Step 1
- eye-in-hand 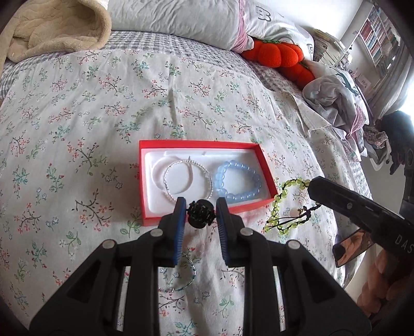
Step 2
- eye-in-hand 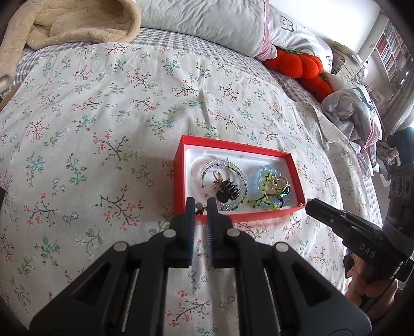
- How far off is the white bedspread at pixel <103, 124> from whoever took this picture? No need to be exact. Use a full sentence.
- The camera sees the white bedspread at pixel <103, 124> at a depth of 0.21 meters.
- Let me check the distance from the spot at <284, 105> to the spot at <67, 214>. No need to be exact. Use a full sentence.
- A string stretched from the spot at <284, 105> to the spot at <67, 214> would measure 0.56 meters.
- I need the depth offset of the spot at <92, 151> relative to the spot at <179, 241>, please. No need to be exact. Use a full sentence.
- Depth-wise, the spot at <92, 151> exceeds the spot at <179, 241> by 0.11 meters.
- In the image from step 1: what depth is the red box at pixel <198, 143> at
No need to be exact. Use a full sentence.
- The distance between the lens and the red box at pixel <198, 143> is 0.21 meters.
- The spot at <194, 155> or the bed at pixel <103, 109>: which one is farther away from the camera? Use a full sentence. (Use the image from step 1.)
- Ranking the spot at <194, 155> and the bed at pixel <103, 109> by depth, the farther comes out as the bed at pixel <103, 109>.
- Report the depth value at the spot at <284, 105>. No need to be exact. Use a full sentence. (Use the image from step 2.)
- The depth at the spot at <284, 105> is 0.42 meters.
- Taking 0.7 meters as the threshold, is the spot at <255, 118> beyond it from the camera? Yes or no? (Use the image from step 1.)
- No
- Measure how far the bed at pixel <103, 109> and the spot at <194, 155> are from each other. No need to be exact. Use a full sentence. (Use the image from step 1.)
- In the real scene, the bed at pixel <103, 109> and the spot at <194, 155> are separated by 0.21 meters, point to point.
